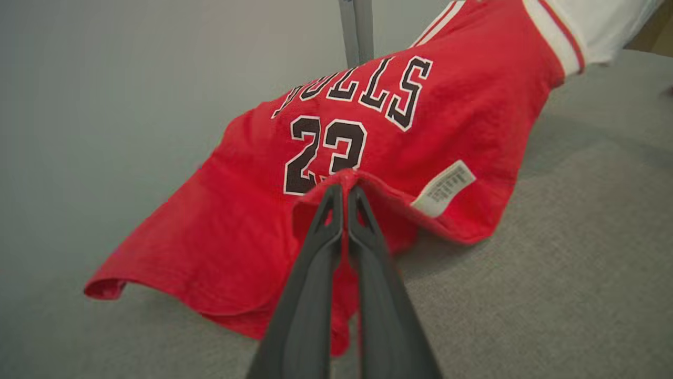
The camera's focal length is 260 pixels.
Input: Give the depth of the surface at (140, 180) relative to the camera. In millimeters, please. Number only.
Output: 394
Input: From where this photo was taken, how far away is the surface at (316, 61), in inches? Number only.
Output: 17.8
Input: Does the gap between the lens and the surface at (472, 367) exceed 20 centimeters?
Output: nope
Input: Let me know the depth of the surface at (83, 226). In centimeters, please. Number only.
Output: 37.3
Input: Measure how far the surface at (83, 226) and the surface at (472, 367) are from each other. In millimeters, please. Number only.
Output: 518
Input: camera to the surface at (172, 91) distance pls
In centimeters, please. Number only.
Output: 36.2
